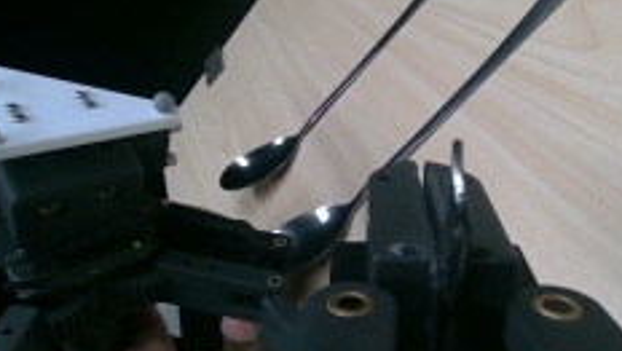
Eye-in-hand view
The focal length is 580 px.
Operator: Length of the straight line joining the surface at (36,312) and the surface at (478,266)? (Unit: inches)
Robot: 6.6 inches
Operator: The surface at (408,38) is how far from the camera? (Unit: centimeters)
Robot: 29.6 centimeters
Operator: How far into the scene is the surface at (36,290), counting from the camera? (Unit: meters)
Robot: 0.202 meters
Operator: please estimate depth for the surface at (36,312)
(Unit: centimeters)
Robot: 19.7 centimeters
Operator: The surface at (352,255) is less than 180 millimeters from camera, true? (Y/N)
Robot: Y
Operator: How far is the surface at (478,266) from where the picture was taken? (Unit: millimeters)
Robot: 76 millimeters
